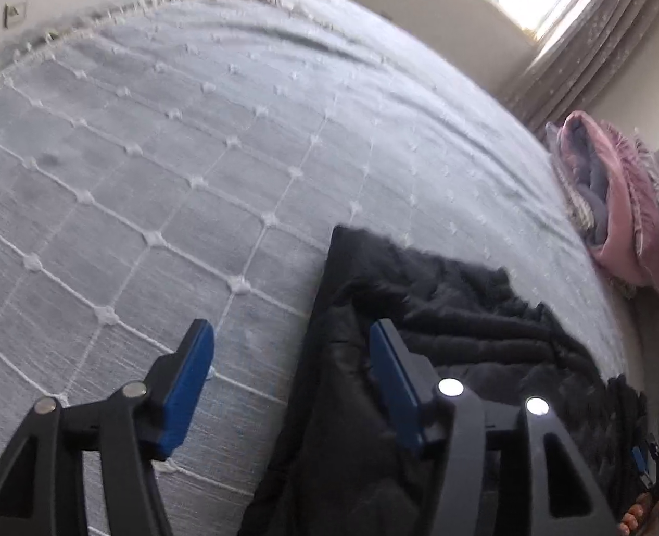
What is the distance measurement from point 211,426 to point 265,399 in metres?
0.04

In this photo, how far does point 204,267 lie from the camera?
0.768 ft

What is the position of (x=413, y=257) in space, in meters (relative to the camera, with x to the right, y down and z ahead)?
(0.082, -0.010, 0.310)

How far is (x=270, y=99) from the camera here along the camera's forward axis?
0.39m

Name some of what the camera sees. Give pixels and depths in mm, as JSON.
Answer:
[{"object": "bed", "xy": [148, 153], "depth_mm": 254}]

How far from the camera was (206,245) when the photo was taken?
243 millimetres

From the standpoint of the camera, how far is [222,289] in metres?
0.23

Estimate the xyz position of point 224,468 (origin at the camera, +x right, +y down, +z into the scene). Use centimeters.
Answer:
(-6.3, 13.1, 17.0)

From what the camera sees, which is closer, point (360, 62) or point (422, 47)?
point (360, 62)

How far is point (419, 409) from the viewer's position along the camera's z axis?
0.07 meters

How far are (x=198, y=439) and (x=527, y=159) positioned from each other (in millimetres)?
1231

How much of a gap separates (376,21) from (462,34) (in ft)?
4.56

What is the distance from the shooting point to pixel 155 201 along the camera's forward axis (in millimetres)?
237

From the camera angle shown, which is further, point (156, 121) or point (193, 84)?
point (193, 84)

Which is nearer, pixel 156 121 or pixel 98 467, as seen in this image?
pixel 98 467

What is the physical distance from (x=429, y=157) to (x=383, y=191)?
0.625ft

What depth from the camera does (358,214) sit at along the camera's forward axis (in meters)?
0.36

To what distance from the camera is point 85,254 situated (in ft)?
0.61
